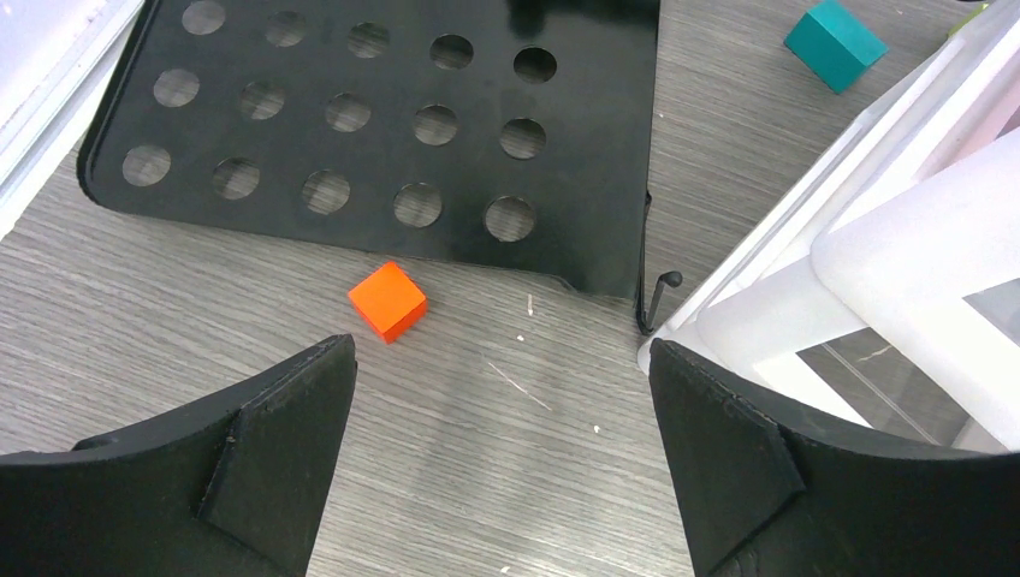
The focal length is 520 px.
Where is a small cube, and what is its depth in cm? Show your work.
Location: (387, 297)
Endpoints: (367, 320), (412, 281)
Size in the image = √((412 − 367)² + (320 − 281)²) = 60 px
Actual size ≈ 2.6 cm
Distance from the camera = focal length × actual size ÷ size in the image = 520 × 2.6 ÷ 60 = 22.5 cm
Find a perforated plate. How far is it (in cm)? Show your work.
Location: (274, 90)
Endpoints: (103, 101), (648, 149)
Size in the image = √((648 − 103)² + (149 − 101)²) = 547 px
Actual size ≈ 28.4 cm
Distance from the camera = focal length × actual size ÷ size in the image = 520 × 28.4 ÷ 547 = 27.0 cm
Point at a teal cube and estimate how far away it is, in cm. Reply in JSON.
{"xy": [830, 41], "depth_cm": 31.0}
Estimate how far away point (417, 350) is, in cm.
24.4
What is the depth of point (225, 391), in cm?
10.1
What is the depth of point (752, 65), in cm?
32.4
